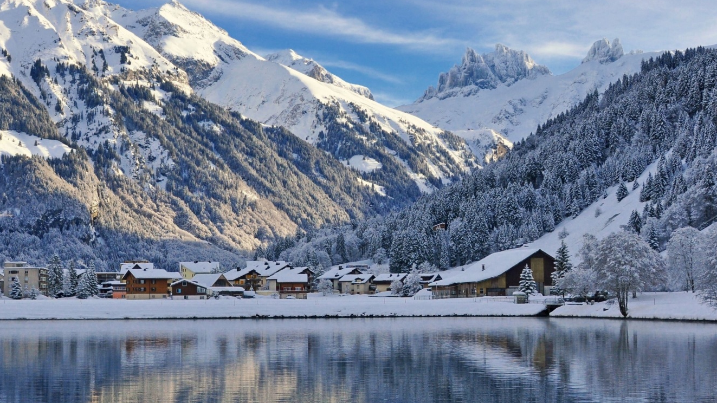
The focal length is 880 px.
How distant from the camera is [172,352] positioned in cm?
5705

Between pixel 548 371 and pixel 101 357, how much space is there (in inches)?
1075

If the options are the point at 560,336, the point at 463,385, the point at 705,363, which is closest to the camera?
the point at 463,385

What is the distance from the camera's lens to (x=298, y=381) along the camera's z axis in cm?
3985

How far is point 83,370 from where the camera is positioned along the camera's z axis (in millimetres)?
45349

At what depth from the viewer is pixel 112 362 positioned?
165ft

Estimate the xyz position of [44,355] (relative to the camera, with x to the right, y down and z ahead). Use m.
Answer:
(-20.06, 9.82, 55.62)

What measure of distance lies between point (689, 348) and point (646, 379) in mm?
17625

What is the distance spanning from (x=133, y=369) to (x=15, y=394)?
10.1 metres

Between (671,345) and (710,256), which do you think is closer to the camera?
(671,345)

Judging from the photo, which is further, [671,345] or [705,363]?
[671,345]

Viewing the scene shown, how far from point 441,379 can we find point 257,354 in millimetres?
18118

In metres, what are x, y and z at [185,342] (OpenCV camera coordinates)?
(-13.30, 10.87, 67.38)

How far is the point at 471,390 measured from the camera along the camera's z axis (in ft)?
119

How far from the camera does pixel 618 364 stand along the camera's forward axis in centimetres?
4657

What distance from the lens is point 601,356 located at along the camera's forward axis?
51.4m

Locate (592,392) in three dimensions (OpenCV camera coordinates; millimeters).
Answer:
(9347, 7686, 35675)

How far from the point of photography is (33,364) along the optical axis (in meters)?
49.1

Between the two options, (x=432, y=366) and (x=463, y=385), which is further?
(x=432, y=366)

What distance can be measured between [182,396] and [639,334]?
1821 inches

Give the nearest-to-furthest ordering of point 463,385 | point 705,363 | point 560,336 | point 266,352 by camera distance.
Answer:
point 463,385, point 705,363, point 266,352, point 560,336

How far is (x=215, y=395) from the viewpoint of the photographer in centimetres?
3533

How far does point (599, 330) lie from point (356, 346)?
88.8 ft
